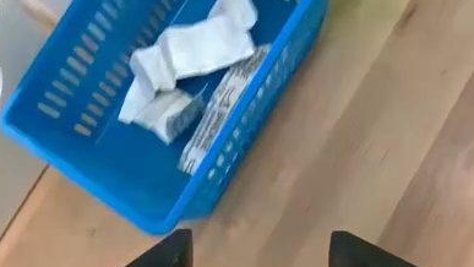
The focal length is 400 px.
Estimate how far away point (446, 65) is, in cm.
19.3
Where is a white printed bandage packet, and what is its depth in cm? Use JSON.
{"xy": [196, 145], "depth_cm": 21.4}
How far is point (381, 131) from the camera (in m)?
0.195
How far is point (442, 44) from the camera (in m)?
0.196
